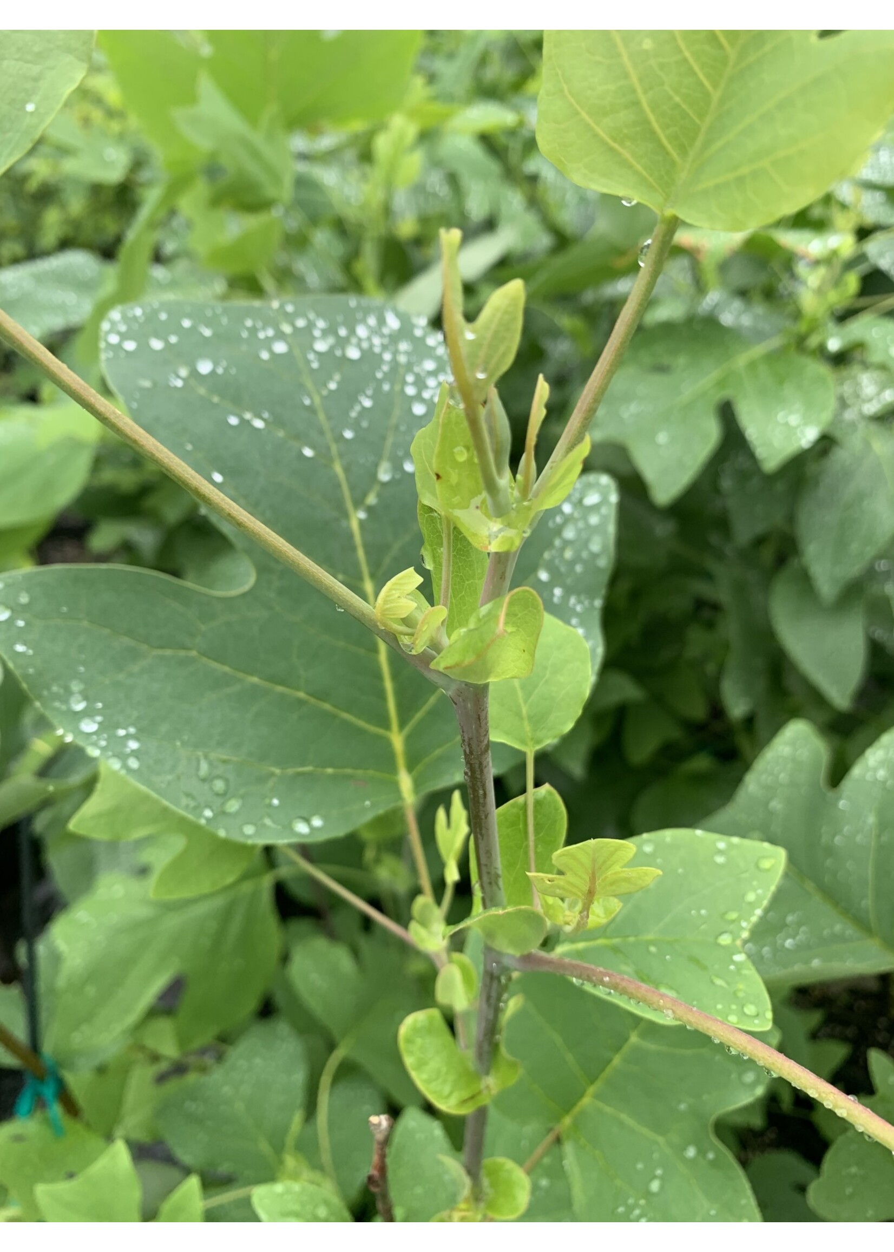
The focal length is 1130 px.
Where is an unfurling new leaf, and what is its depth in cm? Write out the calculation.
Pixel: (590, 883)
Edge pixels: (544, 905), (659, 869)
Apparent span = √((659 - 544)² + (905 - 869)²) = 121 px
Real span ≈ 2.6 cm
Depth = focal length · real span / apparent span = 1130 · 2.6 / 121 = 24.3 cm
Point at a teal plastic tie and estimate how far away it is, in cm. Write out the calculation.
Pixel: (43, 1096)
Edge pixels: (41, 1057), (57, 1137)
Apparent span = √((57 - 41)² + (1137 - 1057)²) = 82 px
Real span ≈ 3.3 cm
Depth = focal length · real span / apparent span = 1130 · 3.3 / 82 = 45.5 cm
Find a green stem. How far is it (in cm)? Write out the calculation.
Pixel: (491, 898)
Edge pixels: (480, 687), (480, 1187)
Apparent span = 1187 - 687 = 500 px
Real span ≈ 10.8 cm
Depth = focal length · real span / apparent span = 1130 · 10.8 / 500 = 24.4 cm
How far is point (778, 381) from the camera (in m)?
0.53
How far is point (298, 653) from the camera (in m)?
0.35
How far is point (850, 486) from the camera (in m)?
0.54
